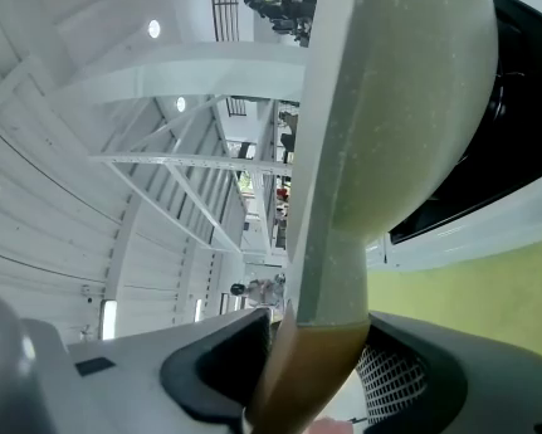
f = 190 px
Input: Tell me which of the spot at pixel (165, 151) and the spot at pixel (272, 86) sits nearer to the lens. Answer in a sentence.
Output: Of the spot at pixel (165, 151) and the spot at pixel (272, 86), nearest the camera position is the spot at pixel (272, 86).
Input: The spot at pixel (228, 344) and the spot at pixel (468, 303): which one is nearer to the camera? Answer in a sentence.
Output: Between the spot at pixel (228, 344) and the spot at pixel (468, 303), the one that comes first in depth is the spot at pixel (228, 344).
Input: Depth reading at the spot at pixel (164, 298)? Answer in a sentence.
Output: Seen from the camera, the spot at pixel (164, 298) lies at a depth of 3254 mm.
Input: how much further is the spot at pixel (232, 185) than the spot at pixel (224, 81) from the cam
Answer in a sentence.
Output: The offset in depth of the spot at pixel (232, 185) relative to the spot at pixel (224, 81) is 1090 mm.
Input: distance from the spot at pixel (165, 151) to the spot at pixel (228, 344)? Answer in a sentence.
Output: Taking depth into account, the spot at pixel (165, 151) and the spot at pixel (228, 344) are 1695 mm apart.
